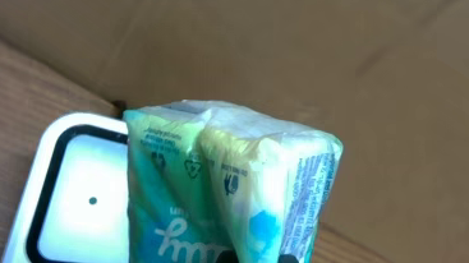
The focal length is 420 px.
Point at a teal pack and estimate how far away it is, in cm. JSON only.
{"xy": [231, 169], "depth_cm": 8.2}
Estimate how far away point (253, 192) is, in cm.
7.9
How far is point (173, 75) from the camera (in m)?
0.329
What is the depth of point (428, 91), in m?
0.278
